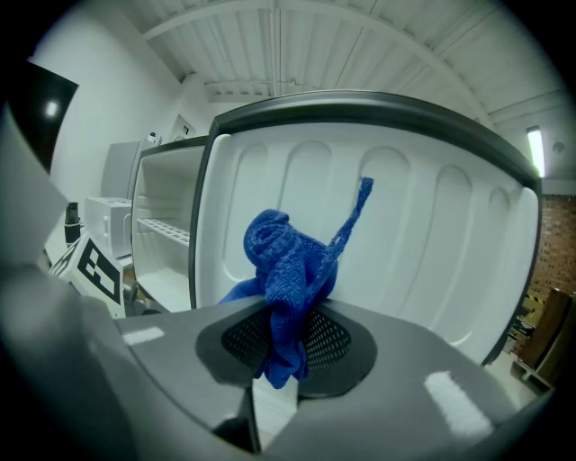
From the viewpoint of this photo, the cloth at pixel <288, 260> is 85 millimeters away.
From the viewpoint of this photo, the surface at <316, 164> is 105 millimeters away.
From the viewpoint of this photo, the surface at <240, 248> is 136 millimeters away.
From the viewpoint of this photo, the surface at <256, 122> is 116 millimeters away.
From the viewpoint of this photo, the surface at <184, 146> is 217 millimeters away.
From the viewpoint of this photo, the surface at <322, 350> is 70 millimeters away.
